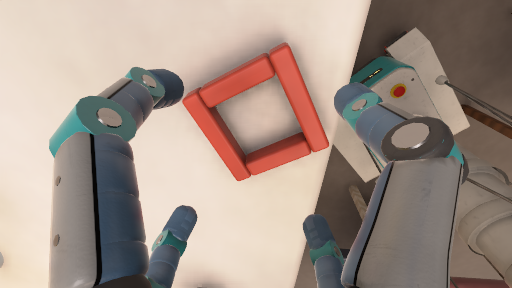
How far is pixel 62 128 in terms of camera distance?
56 mm

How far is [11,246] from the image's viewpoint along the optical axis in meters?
0.29

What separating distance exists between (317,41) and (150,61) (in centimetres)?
12.1

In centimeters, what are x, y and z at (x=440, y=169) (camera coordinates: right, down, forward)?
(4.0, 0.5, 5.0)

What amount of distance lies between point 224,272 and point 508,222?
20.87 inches

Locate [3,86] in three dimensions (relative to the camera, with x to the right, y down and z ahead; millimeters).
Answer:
(-200, -46, 185)

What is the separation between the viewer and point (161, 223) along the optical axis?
26.3cm

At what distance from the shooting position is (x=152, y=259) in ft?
0.38

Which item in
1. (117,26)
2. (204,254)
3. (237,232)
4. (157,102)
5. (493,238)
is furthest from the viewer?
(493,238)

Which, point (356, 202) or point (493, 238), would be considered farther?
point (356, 202)

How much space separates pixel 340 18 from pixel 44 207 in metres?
0.34

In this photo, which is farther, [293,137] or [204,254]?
[204,254]

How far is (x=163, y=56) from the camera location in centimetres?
16.9

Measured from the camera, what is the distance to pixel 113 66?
0.570 ft

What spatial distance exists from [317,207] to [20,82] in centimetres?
132.7

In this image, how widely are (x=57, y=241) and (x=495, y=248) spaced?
0.65 meters

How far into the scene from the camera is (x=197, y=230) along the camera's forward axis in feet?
0.88

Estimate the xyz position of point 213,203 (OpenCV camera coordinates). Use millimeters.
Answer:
(-44, 62, 244)

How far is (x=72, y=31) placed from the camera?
0.16 meters

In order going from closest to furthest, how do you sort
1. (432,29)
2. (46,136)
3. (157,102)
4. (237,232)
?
(157,102), (46,136), (237,232), (432,29)

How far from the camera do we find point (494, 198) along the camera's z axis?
0.47m

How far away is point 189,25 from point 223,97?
53mm

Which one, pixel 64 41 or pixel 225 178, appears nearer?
pixel 64 41
